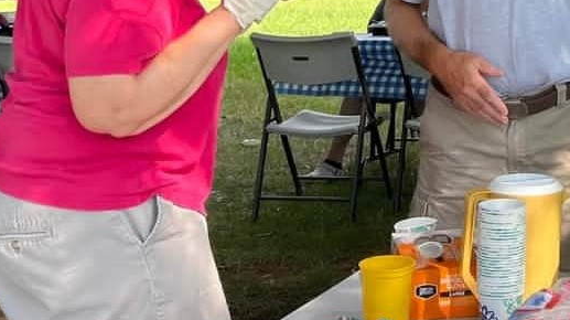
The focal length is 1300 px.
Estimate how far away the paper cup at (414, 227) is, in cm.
237.3
